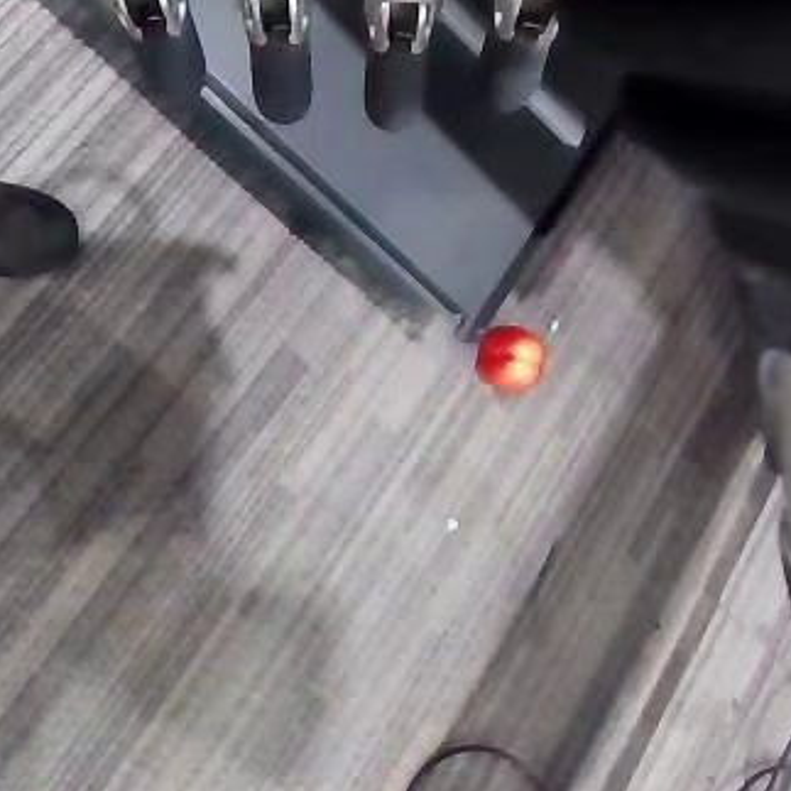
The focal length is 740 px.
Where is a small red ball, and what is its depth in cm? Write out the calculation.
Position in the image: (515, 353)
Endpoints: (477, 352), (544, 365)
Size in pixels = sqrt((544 - 477)^2 + (365 - 352)^2) = 68 px
Actual size: about 6.3 cm
Distance = focal length * actual size / size in pixels = 740 * 6.3 / 68 = 68.6 cm
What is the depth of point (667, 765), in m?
0.810
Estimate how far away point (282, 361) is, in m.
0.664
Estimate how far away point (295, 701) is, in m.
0.658
